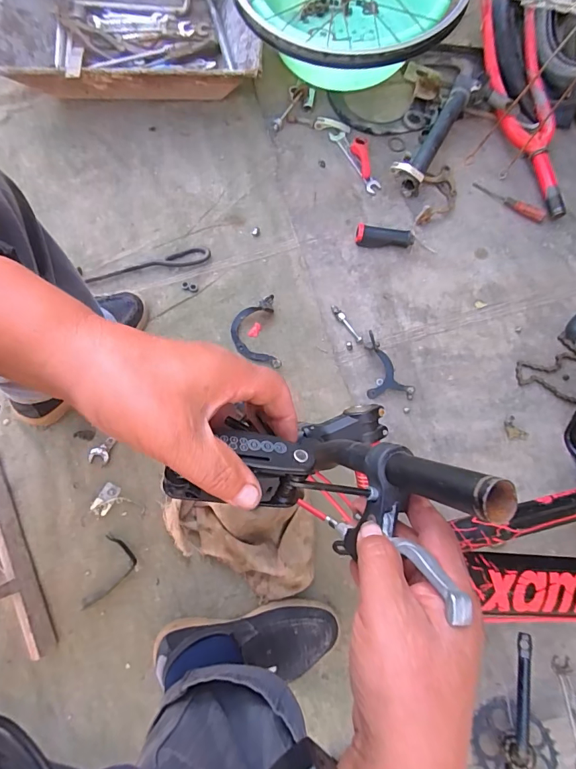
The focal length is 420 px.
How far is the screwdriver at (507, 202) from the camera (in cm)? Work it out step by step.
Edge pixels: (473, 186), (547, 215)
True span across the line of sight: about 15.0 cm
Apparent span = sqrt((547 - 473)^2 + (215 - 186)^2) = 79 px
Distance = focal length * true span / apparent span = 420 * 15.0 / 79 = 79.7 cm
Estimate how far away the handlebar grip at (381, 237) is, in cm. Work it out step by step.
Edge pixels: (355, 234), (413, 243)
True span across the line of sight: about 10.8 cm
Apparent span = sqrt((413 - 355)^2 + (243 - 234)^2) = 59 px
Distance = focal length * true span / apparent span = 420 * 10.8 / 59 = 76.9 cm
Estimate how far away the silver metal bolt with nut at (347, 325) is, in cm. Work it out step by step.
Edge pixels: (331, 307), (362, 343)
True span across the line of sight: about 8.5 cm
Apparent span = sqrt((362 - 331)^2 + (343 - 307)^2) = 48 px
Distance = focal length * true span / apparent span = 420 * 8.5 / 48 = 74.4 cm
